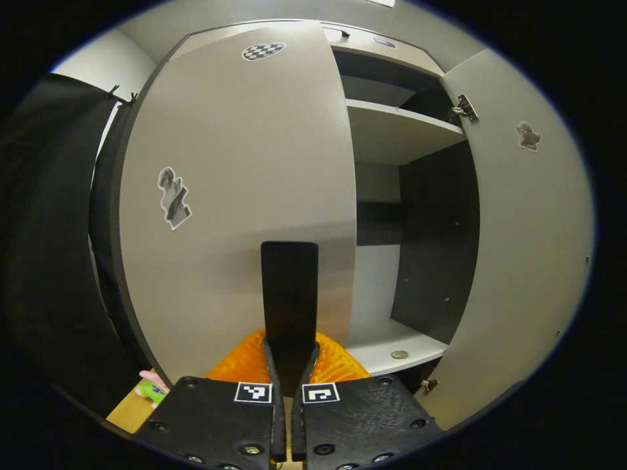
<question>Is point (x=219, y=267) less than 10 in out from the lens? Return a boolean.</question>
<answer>true</answer>
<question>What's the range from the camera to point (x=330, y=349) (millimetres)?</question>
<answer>Point (x=330, y=349) is at a depth of 108 mm.</answer>
